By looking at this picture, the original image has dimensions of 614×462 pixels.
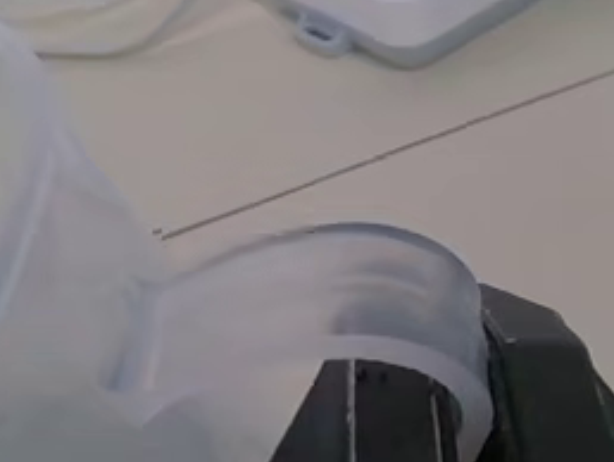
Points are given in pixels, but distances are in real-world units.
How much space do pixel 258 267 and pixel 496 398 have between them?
24 millimetres

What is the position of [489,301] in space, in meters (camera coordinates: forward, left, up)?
(0.083, -0.016, -0.006)

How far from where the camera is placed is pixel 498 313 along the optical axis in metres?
0.08

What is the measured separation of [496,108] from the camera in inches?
11.33

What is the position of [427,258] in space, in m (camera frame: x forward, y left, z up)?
(0.083, -0.011, -0.003)

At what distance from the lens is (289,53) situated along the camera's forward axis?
0.34 m

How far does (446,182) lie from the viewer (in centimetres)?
26.3

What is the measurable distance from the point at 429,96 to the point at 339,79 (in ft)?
0.11

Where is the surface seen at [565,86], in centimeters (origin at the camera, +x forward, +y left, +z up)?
(29.1, -8.0, 4.4)

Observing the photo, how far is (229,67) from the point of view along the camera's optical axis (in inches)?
13.30

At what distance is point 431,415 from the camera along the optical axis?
0.07m

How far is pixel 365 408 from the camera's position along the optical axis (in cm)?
7.0

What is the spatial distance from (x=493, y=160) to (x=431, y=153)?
0.061 feet

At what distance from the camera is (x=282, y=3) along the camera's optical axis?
0.37m

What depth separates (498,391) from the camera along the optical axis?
7.1cm
